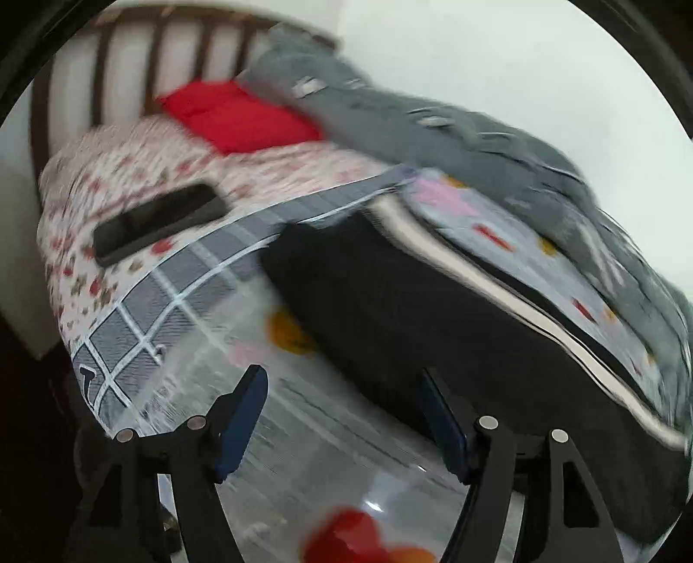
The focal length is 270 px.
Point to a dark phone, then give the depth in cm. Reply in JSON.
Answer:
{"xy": [160, 223], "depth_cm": 20.2}

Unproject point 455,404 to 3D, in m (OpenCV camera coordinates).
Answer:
(0.039, 0.036, 0.082)

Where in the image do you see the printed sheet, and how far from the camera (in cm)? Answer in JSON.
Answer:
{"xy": [277, 438], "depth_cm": 12.3}

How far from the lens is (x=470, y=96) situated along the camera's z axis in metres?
0.569

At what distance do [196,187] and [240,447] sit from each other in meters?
0.286

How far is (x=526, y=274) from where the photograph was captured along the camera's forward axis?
0.350m

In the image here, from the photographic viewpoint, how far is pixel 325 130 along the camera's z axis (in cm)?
50.0

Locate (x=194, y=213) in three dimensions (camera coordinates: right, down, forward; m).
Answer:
(-0.144, -0.085, 0.221)

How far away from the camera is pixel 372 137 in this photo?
48.1 centimetres

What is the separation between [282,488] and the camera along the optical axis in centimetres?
10.8

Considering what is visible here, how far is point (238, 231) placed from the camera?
0.713 feet

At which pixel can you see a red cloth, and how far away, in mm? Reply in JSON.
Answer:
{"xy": [238, 117], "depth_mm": 389}

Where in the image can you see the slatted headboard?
(153,58)

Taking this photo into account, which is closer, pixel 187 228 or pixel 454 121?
pixel 187 228

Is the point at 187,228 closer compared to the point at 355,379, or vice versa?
the point at 355,379

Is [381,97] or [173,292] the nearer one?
[173,292]

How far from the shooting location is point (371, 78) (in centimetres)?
68.5

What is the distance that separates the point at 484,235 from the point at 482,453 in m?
0.408

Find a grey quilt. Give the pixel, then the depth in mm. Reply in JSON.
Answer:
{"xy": [455, 134], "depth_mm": 457}

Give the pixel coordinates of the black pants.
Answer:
(390,303)

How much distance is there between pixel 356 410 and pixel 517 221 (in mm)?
521

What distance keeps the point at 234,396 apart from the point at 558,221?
0.602m

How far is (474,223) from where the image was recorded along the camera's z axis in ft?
1.351
